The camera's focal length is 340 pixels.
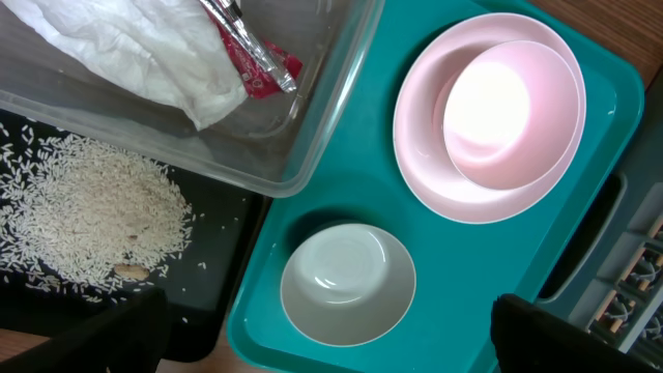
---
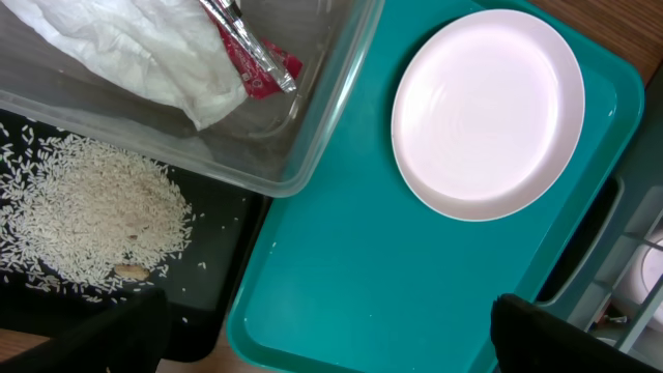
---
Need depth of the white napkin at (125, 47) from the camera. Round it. around 23 cm
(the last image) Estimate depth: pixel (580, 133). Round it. around 34 cm
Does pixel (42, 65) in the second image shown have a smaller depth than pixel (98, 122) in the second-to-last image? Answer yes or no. no
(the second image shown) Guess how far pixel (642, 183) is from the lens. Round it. around 32 cm
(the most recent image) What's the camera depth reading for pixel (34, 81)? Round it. around 25 cm
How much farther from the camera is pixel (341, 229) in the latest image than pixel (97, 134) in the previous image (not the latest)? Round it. 14 cm
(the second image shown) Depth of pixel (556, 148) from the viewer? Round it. around 33 cm
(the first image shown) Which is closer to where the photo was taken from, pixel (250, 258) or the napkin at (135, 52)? the napkin at (135, 52)
